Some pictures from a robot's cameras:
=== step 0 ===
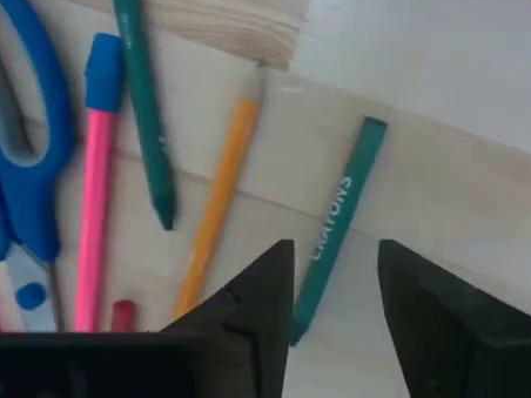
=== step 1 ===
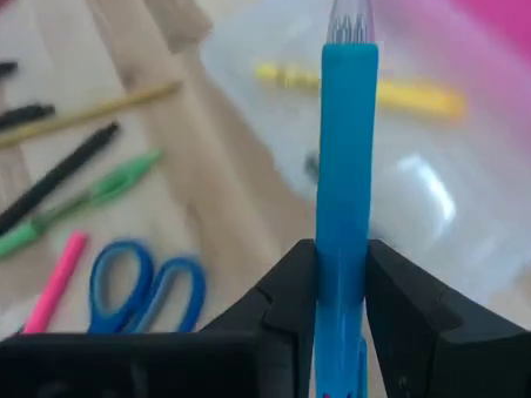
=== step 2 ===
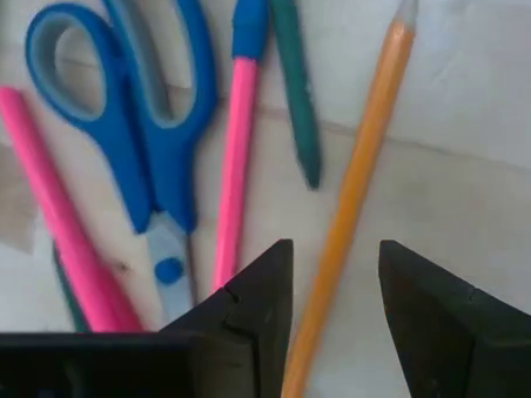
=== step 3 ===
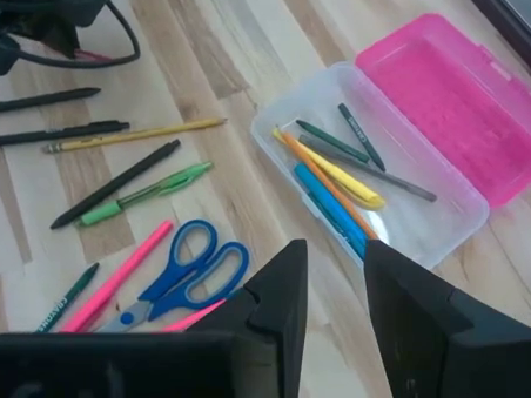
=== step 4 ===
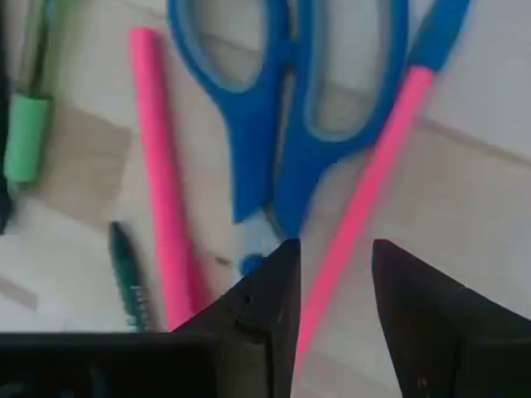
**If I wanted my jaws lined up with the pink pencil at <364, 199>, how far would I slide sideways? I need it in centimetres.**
Looks like 1.0cm right.

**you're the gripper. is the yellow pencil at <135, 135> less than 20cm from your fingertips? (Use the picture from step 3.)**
no

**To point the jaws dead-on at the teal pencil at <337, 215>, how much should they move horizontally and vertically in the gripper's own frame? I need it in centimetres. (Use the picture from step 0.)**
It needs 0.2cm right and 0.2cm up.

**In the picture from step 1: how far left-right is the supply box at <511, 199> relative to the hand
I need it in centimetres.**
Just about 10.9cm right.

